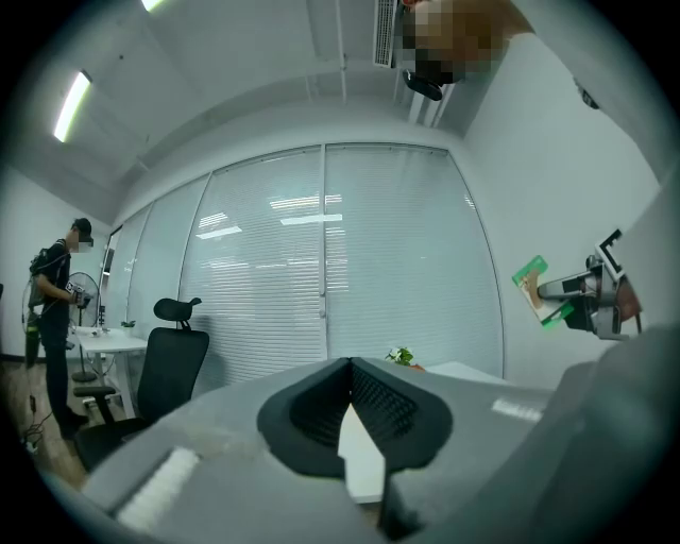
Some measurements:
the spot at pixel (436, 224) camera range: 88.7 centimeters
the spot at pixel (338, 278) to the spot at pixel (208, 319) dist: 86.1 centimeters
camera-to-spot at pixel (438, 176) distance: 96.7 centimeters
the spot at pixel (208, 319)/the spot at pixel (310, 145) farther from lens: The spot at pixel (310, 145)
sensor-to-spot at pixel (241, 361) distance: 76.4 centimeters
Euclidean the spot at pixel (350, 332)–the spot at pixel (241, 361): 65.2 centimeters
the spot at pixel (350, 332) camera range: 78.6 centimeters
